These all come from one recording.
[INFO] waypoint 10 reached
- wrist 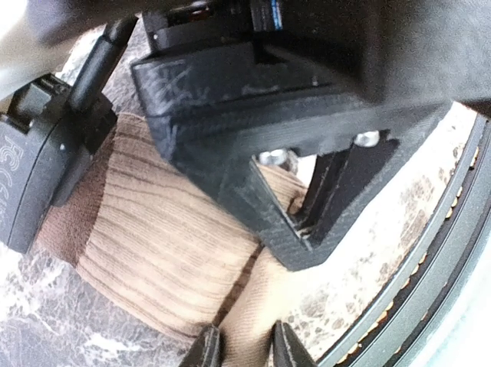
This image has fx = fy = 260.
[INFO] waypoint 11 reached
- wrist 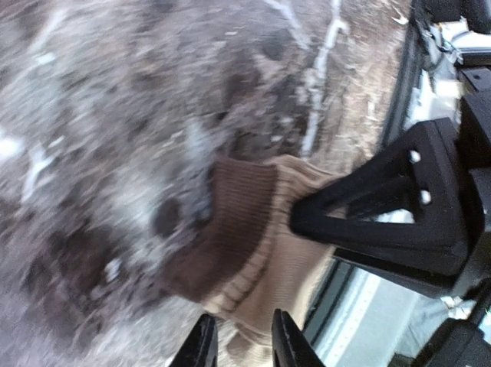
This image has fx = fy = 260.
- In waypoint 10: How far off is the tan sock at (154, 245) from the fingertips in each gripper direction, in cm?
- left: 3.6 cm, up: 2.2 cm, forward: 1.9 cm
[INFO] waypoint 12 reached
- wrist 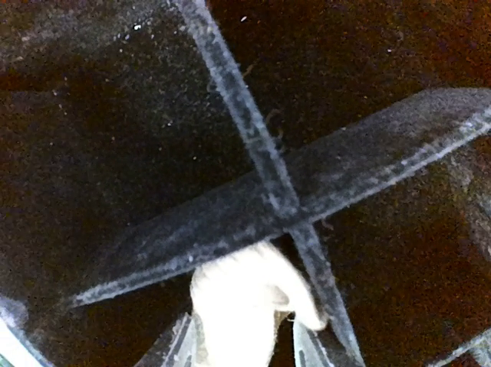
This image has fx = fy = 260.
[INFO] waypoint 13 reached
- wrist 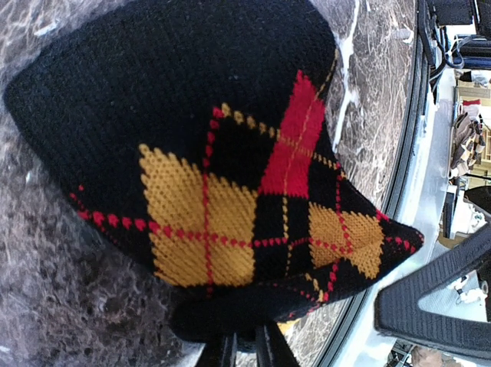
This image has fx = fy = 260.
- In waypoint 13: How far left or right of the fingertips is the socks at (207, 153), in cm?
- left: 0.9 cm
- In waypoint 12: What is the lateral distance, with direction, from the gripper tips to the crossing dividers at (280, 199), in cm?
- right: 0.6 cm
